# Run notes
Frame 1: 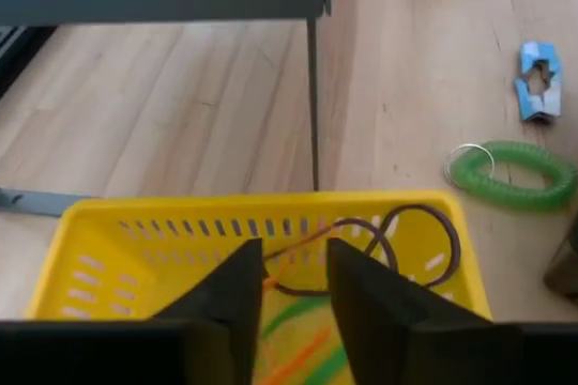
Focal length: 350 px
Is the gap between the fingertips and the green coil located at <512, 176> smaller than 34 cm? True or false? true
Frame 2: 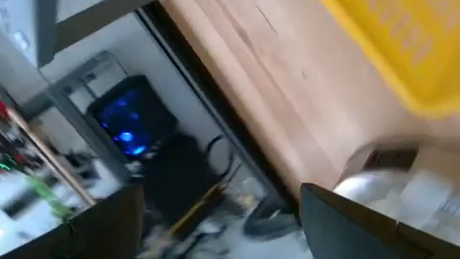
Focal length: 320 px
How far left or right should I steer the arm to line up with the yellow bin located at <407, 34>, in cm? right: 7.7 cm
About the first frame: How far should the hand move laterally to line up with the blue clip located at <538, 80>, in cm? right: 16.0 cm
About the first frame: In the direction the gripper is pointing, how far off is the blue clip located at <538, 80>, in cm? about 13.0 cm
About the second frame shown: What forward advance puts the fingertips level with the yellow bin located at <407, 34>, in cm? about 4.0 cm
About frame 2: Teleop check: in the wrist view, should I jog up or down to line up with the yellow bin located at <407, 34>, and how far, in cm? up: 5.4 cm
